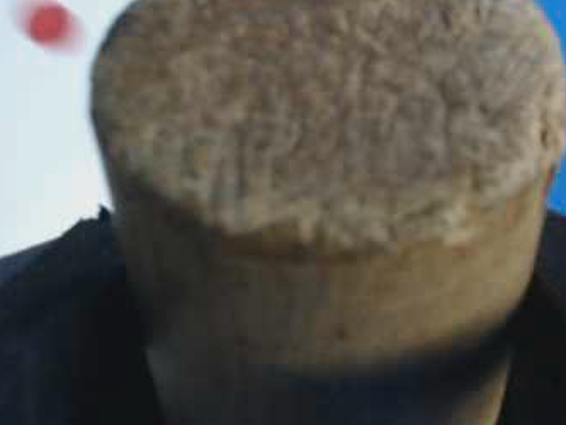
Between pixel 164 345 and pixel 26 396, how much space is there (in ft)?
0.042

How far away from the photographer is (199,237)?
0.262 ft

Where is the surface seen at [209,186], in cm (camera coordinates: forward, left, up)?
(8.0, 0.5, 0.2)

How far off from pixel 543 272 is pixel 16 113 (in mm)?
237

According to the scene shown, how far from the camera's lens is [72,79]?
1.108ft

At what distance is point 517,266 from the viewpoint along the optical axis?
90 millimetres

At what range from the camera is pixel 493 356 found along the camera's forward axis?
0.101 metres

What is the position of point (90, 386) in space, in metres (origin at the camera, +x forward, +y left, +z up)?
(0.111, 0.019, -0.018)

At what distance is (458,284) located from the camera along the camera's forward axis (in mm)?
84

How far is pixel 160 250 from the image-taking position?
85 millimetres

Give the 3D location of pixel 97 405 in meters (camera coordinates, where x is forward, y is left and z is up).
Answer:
(0.118, 0.020, -0.021)

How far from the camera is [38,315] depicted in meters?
0.104

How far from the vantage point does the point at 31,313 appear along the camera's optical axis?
0.105 m

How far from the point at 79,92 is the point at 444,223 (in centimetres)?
27.2

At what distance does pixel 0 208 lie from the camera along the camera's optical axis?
0.308 metres
